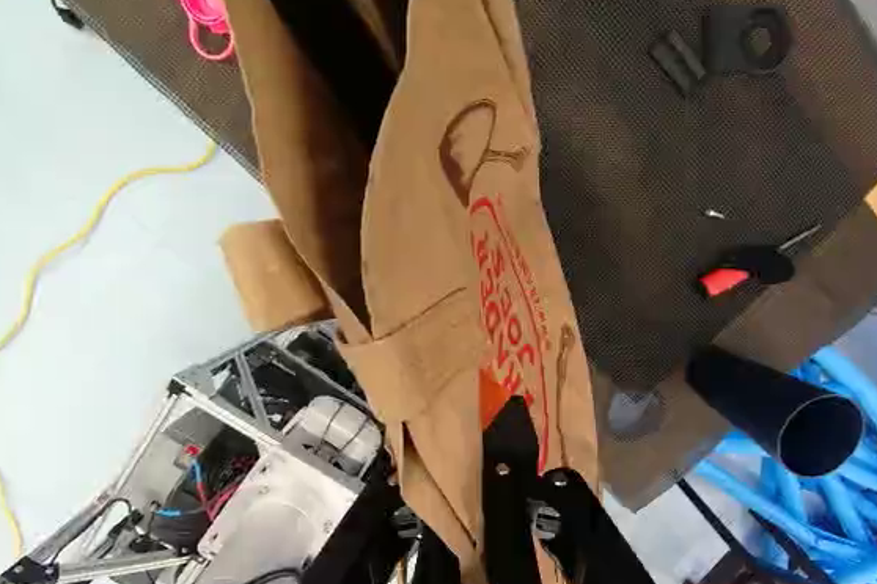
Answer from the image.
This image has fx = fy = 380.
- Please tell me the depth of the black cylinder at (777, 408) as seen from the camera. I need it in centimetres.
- 36.4 centimetres
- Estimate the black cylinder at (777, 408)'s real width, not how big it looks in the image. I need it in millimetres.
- 74 millimetres
